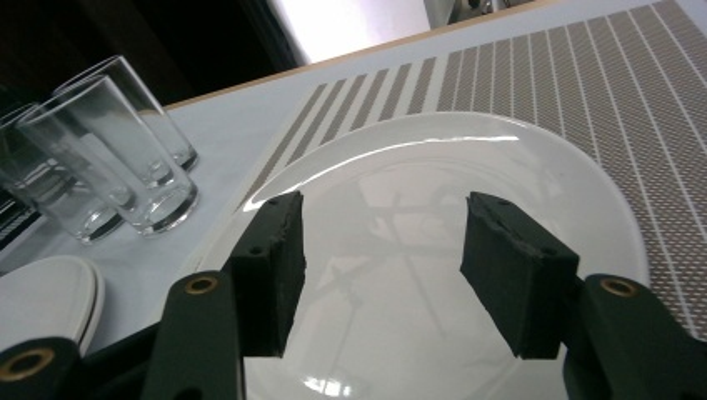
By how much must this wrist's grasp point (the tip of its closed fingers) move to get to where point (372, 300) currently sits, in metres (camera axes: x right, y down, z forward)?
(0.000, 0.038, 0.051)

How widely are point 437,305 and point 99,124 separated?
230 millimetres

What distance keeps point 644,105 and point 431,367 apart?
0.175 m

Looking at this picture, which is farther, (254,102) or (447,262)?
(254,102)

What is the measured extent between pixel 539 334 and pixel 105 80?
0.910 ft

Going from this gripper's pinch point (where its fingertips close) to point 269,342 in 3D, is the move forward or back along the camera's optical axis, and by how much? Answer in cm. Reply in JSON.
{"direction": "back", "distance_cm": 3.5}

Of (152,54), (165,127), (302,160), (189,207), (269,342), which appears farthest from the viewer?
(152,54)

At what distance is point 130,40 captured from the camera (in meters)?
1.367

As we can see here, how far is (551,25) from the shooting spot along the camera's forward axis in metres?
0.284

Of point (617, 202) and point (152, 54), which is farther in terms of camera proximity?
point (152, 54)

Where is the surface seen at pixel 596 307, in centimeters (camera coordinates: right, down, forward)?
(4.3, 1.9, 6.3)

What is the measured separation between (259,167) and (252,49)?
1.349 meters

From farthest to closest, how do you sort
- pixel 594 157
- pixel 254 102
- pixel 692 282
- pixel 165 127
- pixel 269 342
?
1. pixel 254 102
2. pixel 165 127
3. pixel 594 157
4. pixel 692 282
5. pixel 269 342

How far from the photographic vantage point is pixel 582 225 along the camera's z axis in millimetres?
142

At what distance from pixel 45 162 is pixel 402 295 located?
0.285m

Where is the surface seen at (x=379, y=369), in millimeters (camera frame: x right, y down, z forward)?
(11, 65, 138)

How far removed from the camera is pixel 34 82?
1094mm

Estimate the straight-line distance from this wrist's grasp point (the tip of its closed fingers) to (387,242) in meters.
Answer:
0.075

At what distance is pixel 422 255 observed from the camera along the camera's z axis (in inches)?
6.72

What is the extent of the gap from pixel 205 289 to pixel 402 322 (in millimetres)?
101

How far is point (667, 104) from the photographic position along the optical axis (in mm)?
182

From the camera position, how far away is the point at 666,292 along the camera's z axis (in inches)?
4.82

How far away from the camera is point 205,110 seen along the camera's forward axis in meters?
0.467

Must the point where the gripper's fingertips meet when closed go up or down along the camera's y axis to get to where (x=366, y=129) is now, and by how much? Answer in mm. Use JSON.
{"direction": "up", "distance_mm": 54}

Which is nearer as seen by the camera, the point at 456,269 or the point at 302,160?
the point at 456,269

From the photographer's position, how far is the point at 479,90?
0.255 m

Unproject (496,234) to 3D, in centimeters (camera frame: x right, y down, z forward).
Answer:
(3.4, 0.8, 8.4)
